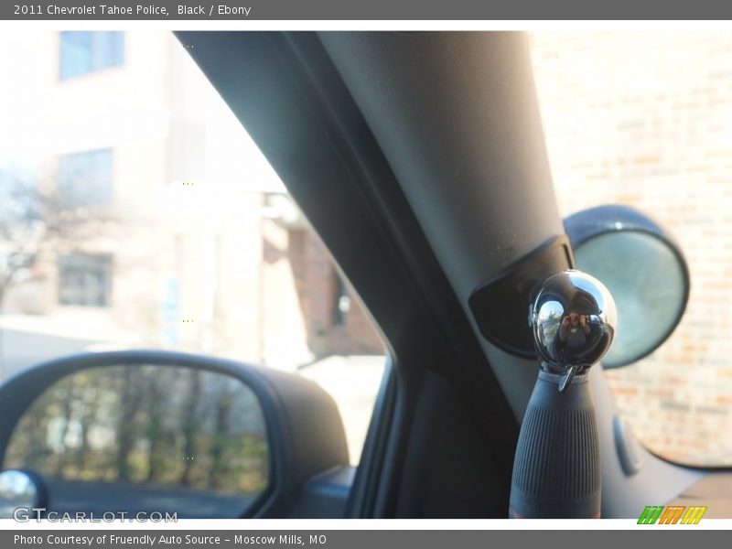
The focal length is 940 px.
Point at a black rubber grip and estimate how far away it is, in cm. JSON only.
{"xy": [558, 453], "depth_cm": 42.8}
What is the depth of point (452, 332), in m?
0.562
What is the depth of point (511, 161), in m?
0.489
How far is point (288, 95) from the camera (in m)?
0.496
